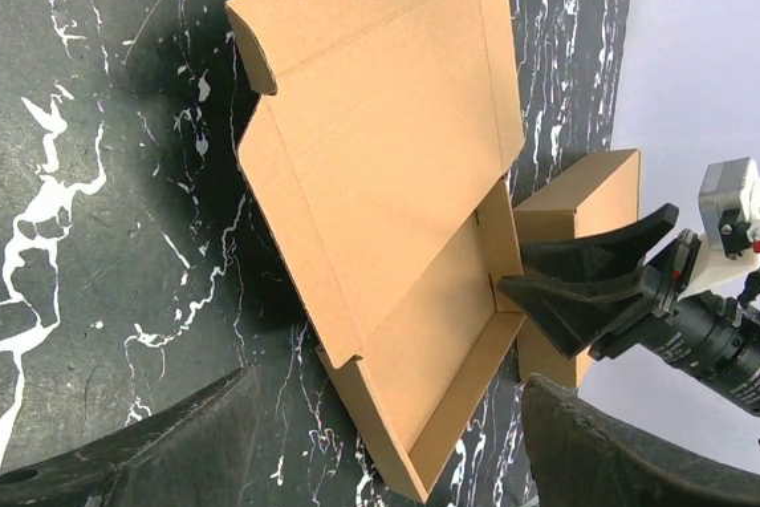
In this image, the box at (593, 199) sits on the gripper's right.
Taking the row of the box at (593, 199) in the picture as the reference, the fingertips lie below it.
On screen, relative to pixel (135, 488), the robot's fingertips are higher.
